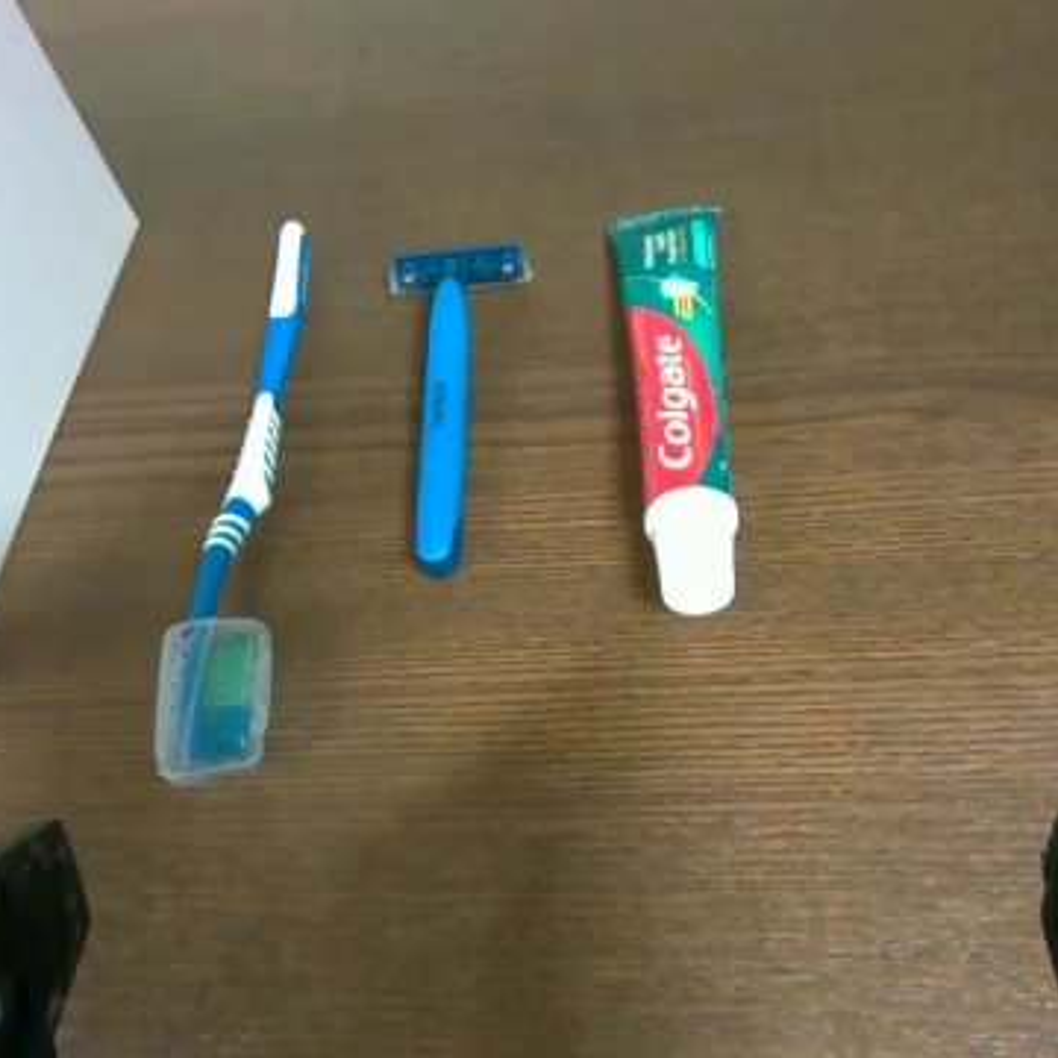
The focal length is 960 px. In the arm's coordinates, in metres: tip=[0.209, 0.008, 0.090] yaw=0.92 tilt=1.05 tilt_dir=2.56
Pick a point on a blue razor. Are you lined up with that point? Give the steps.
Blue razor: pixel (439, 274)
Spot straight below the gripper: (604, 1029)
Error right in the picture ≈ -0.044 m
Error up in the picture ≈ 0.211 m
Picture right, in the arm's axes = (cos(yaw), sin(yaw)) = (cos(0.92), sin(0.92)) = (0.606, 0.796)
Picture up, in the arm's axes = (-sin(yaw), cos(yaw)) = (-0.796, 0.606)
Move = error right × picture right + error up × picture up = -0.044 × (0.606, 0.796) + 0.211 × (-0.796, 0.606) = (-0.195, 0.093) m
Target = tip + move = (0.209, 0.008) + (-0.195, 0.093) = (0.014, 0.101) m
Distance to move = √((-0.195)² + 0.093²) = 0.216 m
Lined up (within 0.02 m)? 0.216 ≥ 0.02, so no
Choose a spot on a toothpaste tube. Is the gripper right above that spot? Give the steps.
Toothpaste tube: pixel (659, 245)
Spot straight below the gripper: (604, 1029)
Error right in the picture ≈ 0.024 m
Error up in the picture ≈ 0.206 m
Picture right, in the arm's axes = (cos(yaw), sin(yaw)) = (cos(0.92), sin(0.92)) = (0.606, 0.796)
Picture up, in the arm's axes = (-sin(yaw), cos(yaw)) = (-0.796, 0.606)
Move = error right × picture right + error up × picture up = 0.024 × (0.606, 0.796) + 0.206 × (-0.796, 0.606) = (-0.149, 0.144) m
Target = tip + move = (0.209, 0.008) + (-0.149, 0.144) = (0.060, 0.152) m
Distance to move = √((-0.149)² + 0.144²) = 0.207 m
Lined up (within 0.02 m)? 0.207 ≥ 0.02, so no
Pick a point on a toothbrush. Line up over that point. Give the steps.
Toothbrush: pixel (248, 489)
Spot straight below the gripper: (604, 1029)
Error right in the picture ≈ -0.089 m
Error up in the picture ≈ 0.126 m
Picture right, in the arm's axes = (cos(yaw), sin(yaw)) = (cos(0.92), sin(0.92)) = (0.606, 0.796)
Picture up, in the arm's axes = (-sin(yaw), cos(yaw)) = (-0.796, 0.606)
Move = error right × picture right + error up × picture up = -0.089 × (0.606, 0.796) + 0.126 × (-0.796, 0.606) = (-0.154, 0.006) m
Target = tip + move = (0.209, 0.008) + (-0.154, 0.006) = (0.055, 0.014) m
Distance to move = √((-0.154)² + 0.006²) = 0.154 m
Lined up to begin with (within 0.02 m)? 0.154 ≥ 0.02, so no
